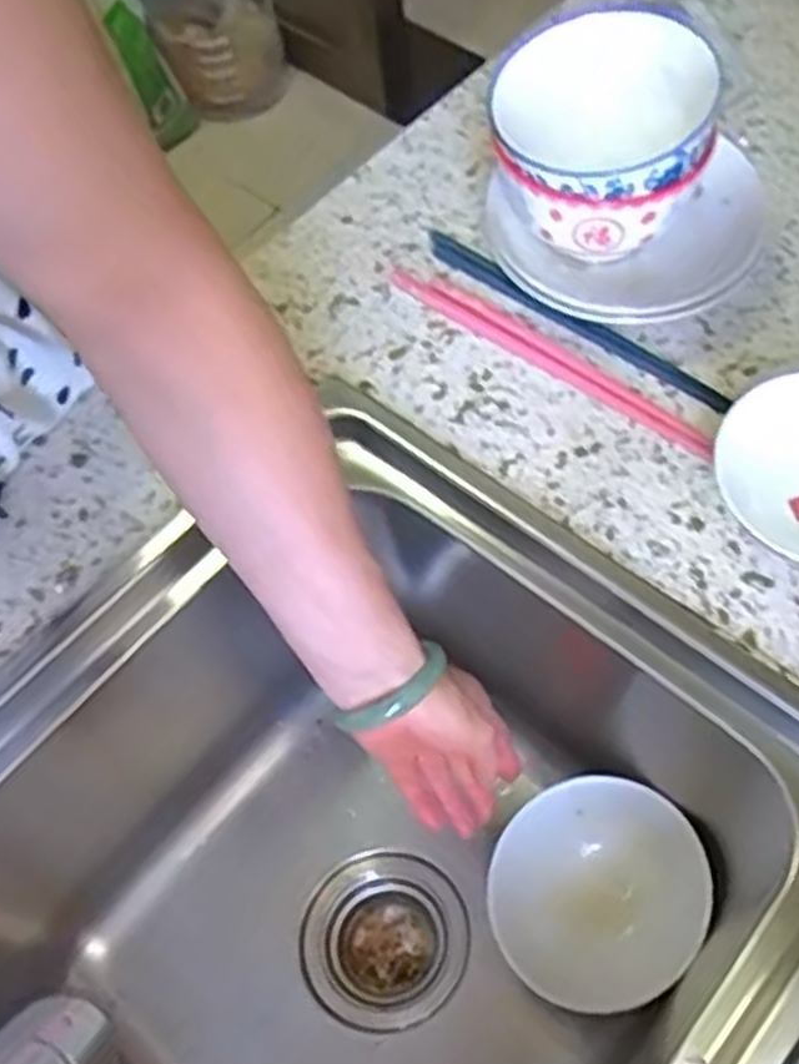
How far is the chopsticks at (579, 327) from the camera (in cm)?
58.8
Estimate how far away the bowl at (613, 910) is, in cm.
61.2
